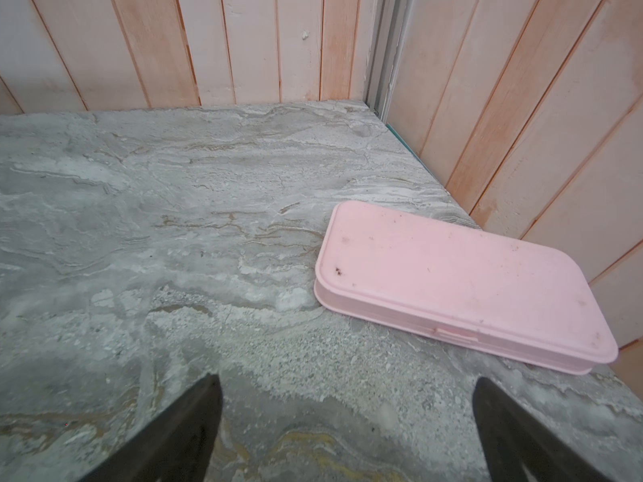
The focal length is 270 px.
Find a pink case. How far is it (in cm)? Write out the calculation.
Pixel: (472, 288)
Edges: (320, 250), (605, 321)
Span in the image = √((605 − 320)² + (321 − 250)²) = 294 px
Actual span ≈ 20.3 cm
Distance = focal length × actual span / span in the image = 270 × 20.3 / 294 = 18.6 cm
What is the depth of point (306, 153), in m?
0.33
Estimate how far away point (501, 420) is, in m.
0.08
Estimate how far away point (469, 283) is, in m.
0.19
